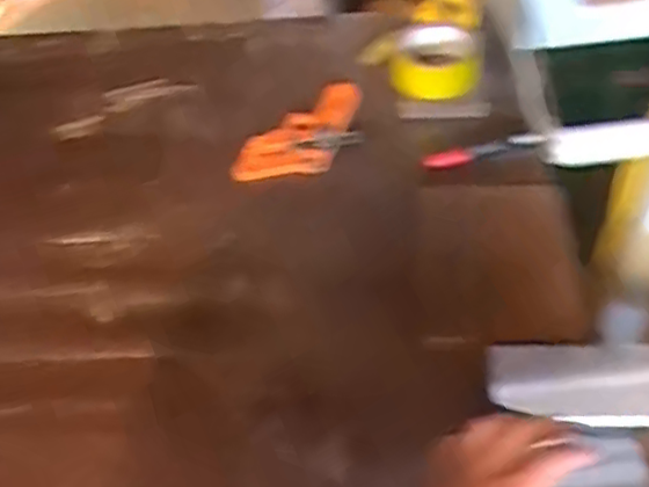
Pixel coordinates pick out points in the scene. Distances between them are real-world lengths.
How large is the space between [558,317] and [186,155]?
53.3 centimetres

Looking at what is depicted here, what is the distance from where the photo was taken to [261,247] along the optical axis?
0.78 meters

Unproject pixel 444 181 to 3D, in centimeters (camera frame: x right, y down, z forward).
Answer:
(13.4, -6.9, 81.5)

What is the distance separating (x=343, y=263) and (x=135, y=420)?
0.857 ft

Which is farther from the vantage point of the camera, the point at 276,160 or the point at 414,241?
the point at 276,160

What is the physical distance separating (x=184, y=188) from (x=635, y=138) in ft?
2.03

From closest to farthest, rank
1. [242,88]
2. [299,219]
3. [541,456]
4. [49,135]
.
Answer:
1. [541,456]
2. [299,219]
3. [49,135]
4. [242,88]

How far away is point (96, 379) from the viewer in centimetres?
68.8

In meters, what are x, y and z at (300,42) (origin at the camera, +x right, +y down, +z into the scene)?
(-0.033, -0.283, 1.029)

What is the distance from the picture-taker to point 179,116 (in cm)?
97.4

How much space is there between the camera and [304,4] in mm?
2397

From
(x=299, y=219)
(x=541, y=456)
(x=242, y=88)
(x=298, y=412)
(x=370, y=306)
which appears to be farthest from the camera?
(x=242, y=88)

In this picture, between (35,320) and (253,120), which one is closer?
(35,320)

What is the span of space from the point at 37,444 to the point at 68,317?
126 millimetres

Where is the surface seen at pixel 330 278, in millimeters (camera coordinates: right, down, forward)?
(7, 37, 763)

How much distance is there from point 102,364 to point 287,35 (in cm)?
54.7

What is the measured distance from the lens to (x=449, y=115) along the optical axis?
2.836 feet

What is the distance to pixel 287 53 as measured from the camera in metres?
1.02

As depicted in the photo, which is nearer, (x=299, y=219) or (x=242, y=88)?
(x=299, y=219)

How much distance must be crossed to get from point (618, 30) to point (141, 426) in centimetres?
51.1

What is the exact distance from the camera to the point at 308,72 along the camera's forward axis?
3.403 feet

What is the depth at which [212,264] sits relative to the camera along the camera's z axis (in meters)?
0.76

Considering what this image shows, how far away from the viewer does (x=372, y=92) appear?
0.90 meters
